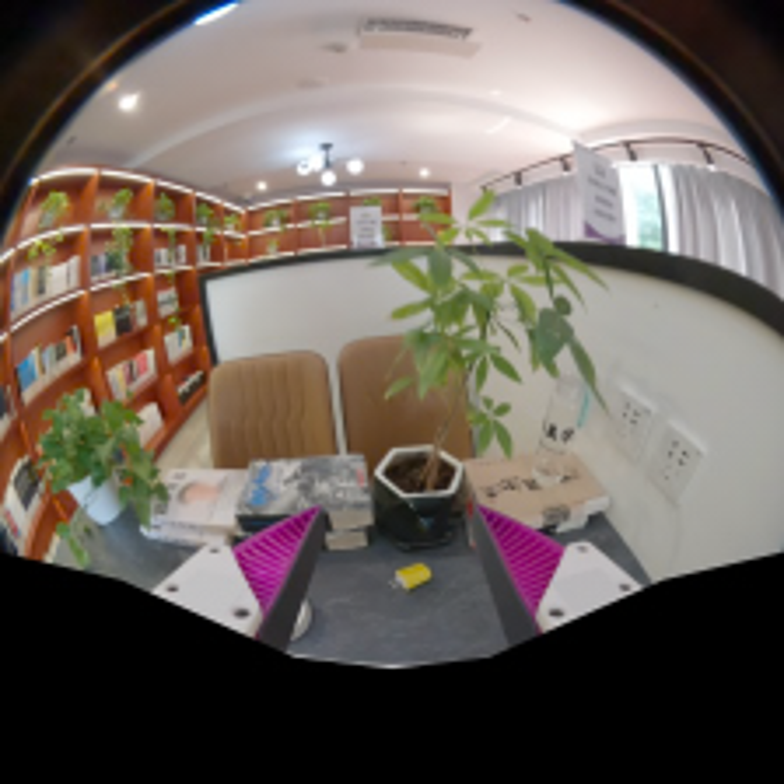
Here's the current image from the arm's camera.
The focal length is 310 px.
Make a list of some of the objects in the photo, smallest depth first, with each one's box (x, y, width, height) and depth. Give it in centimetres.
white wall socket: [612, 388, 42, 74]; 35.7 cm
small yellow object: [396, 564, 34, 28]; 35.8 cm
white hanging sign: [574, 144, 52, 101]; 36.4 cm
clear plastic bottle: [532, 374, 52, 112]; 39.3 cm
brown cardboard box: [462, 455, 147, 77]; 45.7 cm
brown leather chair: [206, 350, 130, 119]; 89.1 cm
brown leather chair: [340, 336, 132, 136]; 97.0 cm
white hanging sign: [350, 206, 35, 42]; 128.6 cm
stack of books: [164, 326, 28, 38]; 245.9 cm

